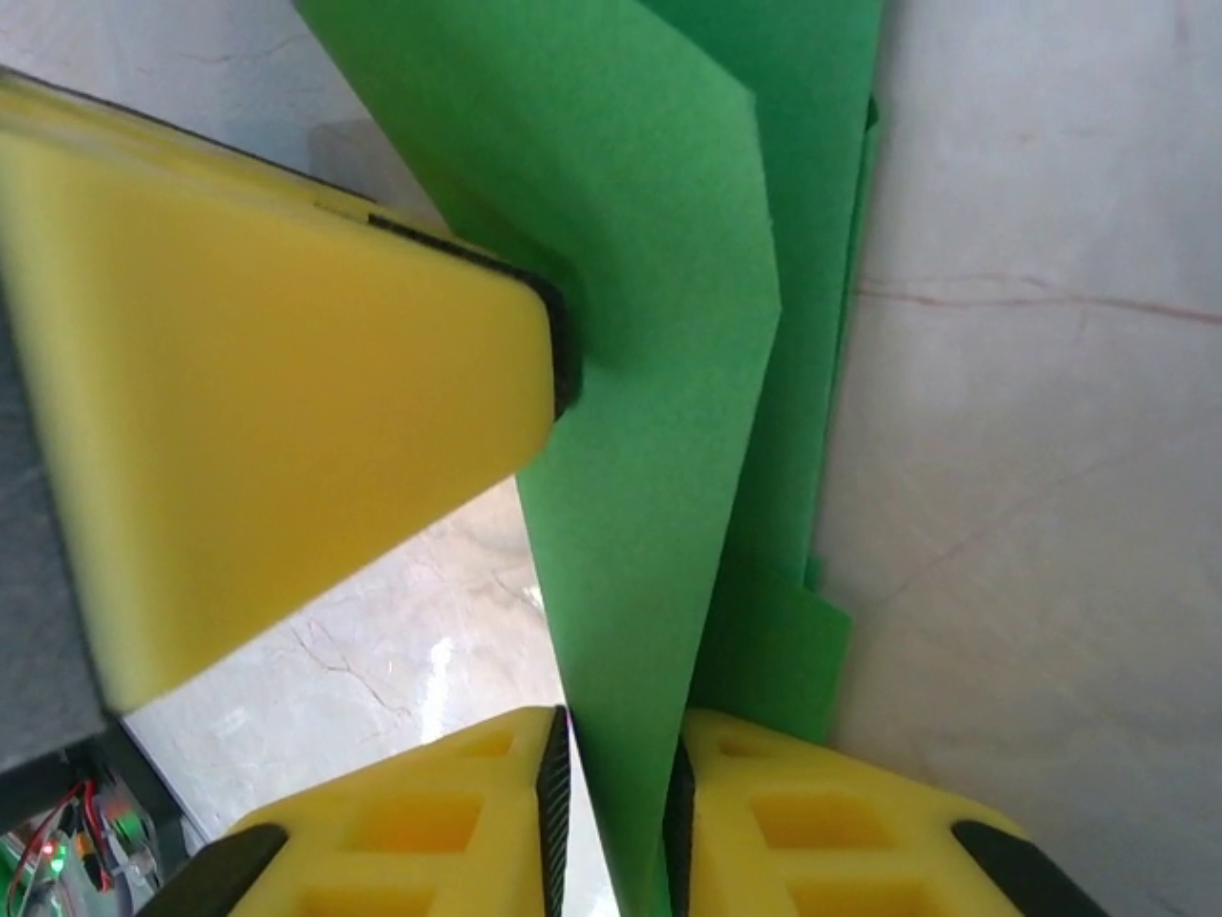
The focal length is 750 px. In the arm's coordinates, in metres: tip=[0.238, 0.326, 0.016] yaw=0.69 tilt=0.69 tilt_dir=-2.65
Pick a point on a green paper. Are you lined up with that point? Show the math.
Green paper: pixel (575, 138)
Going straight down, the gripper lands at: (614, 744)
Error right in the picture ≈ -0.001 m
Error up in the picture ≈ 0.070 m
Picture right, in the arm's axes = (cos(yaw), sin(yaw)) = (cos(0.69), sin(0.69)) = (0.771, 0.637)
Picture up, in the arm's axes = (-sin(yaw), cos(yaw)) = (-0.637, 0.771)
Move = error right * picture right + error up * picture up = -0.001 * (0.771, 0.637) + 0.070 * (-0.637, 0.771) = (-0.045, 0.053) m
Goal = tip + move = (0.238, 0.326) + (-0.045, 0.053) = (0.193, 0.379) m
Distance to move = sqrt((-0.045)^2 + 0.053^2) = 0.070 m
Lined up (within 0.02 m)? 0.070 >= 0.02, so no
